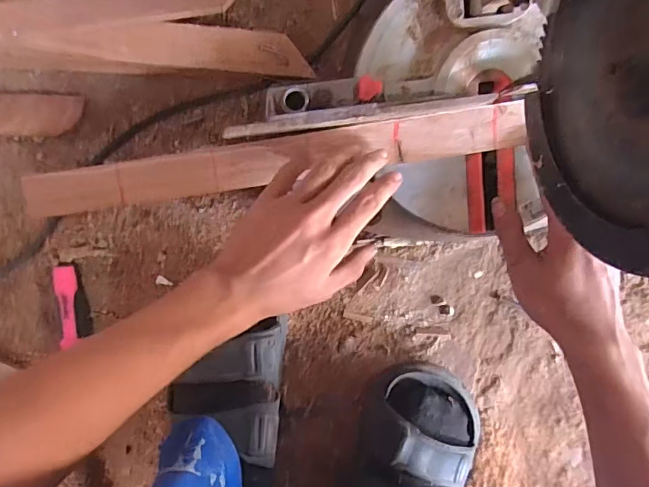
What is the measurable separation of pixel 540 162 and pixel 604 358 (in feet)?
0.484

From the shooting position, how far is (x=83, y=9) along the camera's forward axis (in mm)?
371

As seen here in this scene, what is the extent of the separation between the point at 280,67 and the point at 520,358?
1.228 ft

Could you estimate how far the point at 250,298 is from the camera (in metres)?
0.320

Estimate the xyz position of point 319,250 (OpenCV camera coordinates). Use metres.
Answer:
(-0.004, 0.005, 0.324)

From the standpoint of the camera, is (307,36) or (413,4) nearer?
(413,4)

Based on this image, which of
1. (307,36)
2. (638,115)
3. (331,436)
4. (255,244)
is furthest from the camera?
(331,436)

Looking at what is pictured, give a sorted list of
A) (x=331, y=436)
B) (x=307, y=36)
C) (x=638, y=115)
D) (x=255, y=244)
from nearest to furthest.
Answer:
(x=638, y=115)
(x=255, y=244)
(x=307, y=36)
(x=331, y=436)

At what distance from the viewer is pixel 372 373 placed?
18.77 inches

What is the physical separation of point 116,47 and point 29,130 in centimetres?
11.4

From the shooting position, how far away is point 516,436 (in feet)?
1.649

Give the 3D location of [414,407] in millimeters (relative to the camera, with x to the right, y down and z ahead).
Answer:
(84, 154, 448)

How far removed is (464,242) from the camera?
0.475 metres

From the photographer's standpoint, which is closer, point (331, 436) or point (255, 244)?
point (255, 244)

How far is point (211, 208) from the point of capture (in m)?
0.444

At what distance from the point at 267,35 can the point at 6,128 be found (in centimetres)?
25.2

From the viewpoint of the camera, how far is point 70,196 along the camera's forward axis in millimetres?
384

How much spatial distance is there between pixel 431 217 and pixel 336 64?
0.166 meters

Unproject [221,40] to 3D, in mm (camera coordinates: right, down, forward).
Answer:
(-91, -180, 410)

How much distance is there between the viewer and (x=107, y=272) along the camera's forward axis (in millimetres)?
444

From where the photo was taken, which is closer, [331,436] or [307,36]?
[307,36]

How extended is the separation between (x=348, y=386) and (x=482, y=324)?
149 mm

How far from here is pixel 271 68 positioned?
418mm
